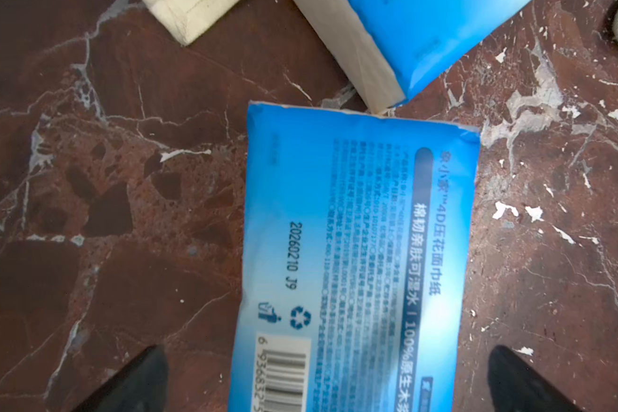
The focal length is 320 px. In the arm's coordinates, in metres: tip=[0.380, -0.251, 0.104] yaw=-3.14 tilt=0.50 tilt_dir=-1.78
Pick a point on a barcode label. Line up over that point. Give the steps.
Barcode label: pixel (281, 353)
Spot straight below the gripper: (324, 331)
Offset right in the picture ≈ -0.016 m
Offset up in the picture ≈ -0.008 m
Picture right, in the arm's axes = (cos(yaw), sin(yaw)) = (cos(-3.14), sin(-3.14)) = (-1.000, -0.002)
Picture up, in the arm's axes = (-sin(yaw), cos(yaw)) = (0.002, -1.000)
Move = offset right × picture right + offset up × picture up = -0.016 × (-1.000, -0.002) + (-0.008) × (0.002, -1.000) = (0.016, 0.008) m
New position = tip + move = (0.380, -0.251) + (0.016, 0.008) = (0.396, -0.243) m
Length of the move = √(0.016² + 0.008²) = 0.018 m
Lined up before moving (within 0.02 m)? 0.018 < 0.02, so yes
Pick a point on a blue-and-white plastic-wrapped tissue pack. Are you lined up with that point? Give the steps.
Blue-and-white plastic-wrapped tissue pack: pixel (359, 186)
Spot straight below the gripper: (324, 331)
Offset right in the picture ≈ 0.013 m
Offset up in the picture ≈ 0.050 m
Picture right, in the arm's axes = (cos(yaw), sin(yaw)) = (cos(-3.14), sin(-3.14)) = (-1.000, -0.002)
Picture up, in the arm's axes = (-sin(yaw), cos(yaw)) = (0.002, -1.000)
Move = offset right × picture right + offset up × picture up = 0.013 × (-1.000, -0.002) + 0.050 × (0.002, -1.000) = (-0.013, -0.050) m
New position = tip + move = (0.380, -0.251) + (-0.013, -0.050) = (0.367, -0.301) m
Length of the move = √((-0.013)² + (-0.050)²) = 0.052 m
Lined up (within 0.02 m)? 0.052 ≥ 0.02, so no
